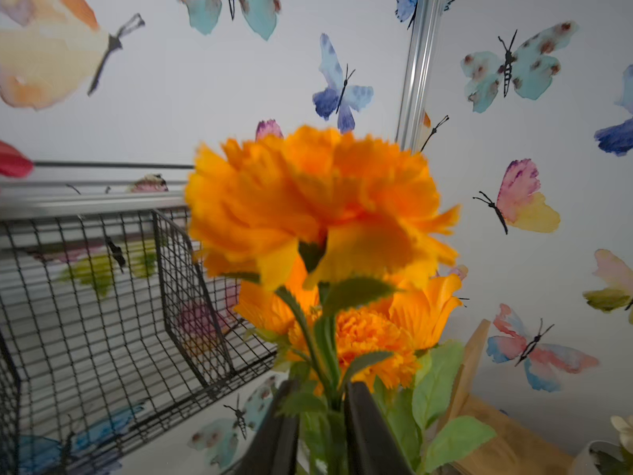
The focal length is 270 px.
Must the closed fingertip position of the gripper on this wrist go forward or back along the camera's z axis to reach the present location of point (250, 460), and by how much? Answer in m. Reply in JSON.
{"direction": "back", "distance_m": 0.035}

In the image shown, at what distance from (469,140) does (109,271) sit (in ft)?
1.937

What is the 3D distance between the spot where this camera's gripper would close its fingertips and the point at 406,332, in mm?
91

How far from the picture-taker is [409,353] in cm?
15.9

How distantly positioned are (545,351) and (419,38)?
0.586m

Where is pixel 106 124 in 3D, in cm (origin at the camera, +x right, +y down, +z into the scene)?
(-18.8, -9.4, 24.3)

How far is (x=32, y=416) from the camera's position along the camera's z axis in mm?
247

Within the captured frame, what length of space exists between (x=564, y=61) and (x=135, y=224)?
61.0 cm

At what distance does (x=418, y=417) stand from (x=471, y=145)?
495 mm

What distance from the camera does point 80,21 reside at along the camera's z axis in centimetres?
21.7

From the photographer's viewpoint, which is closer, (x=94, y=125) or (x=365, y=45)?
(x=94, y=125)

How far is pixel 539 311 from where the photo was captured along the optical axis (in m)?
0.469

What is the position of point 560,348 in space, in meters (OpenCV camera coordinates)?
(0.429, 0.182, 0.453)

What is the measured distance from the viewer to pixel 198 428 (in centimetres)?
37.7

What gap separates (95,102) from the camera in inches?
9.25

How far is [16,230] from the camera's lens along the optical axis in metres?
0.209

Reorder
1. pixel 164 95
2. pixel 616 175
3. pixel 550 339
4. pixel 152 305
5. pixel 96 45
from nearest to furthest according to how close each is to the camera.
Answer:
1. pixel 96 45
2. pixel 164 95
3. pixel 152 305
4. pixel 616 175
5. pixel 550 339

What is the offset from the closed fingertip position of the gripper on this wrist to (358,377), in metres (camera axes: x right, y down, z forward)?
(0.022, 0.021, 0.054)

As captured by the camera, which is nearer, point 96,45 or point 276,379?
point 96,45

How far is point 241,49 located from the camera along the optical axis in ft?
1.001

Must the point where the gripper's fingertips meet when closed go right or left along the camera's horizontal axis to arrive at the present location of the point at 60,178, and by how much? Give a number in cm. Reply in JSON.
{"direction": "left", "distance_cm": 21.7}

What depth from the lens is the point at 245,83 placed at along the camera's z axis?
1.046 ft

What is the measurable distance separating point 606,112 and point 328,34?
409 millimetres

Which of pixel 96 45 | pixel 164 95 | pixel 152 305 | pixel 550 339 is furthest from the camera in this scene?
pixel 550 339

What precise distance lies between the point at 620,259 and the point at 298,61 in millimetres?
542

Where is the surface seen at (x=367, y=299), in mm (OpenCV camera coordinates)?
(12, 14, 64)
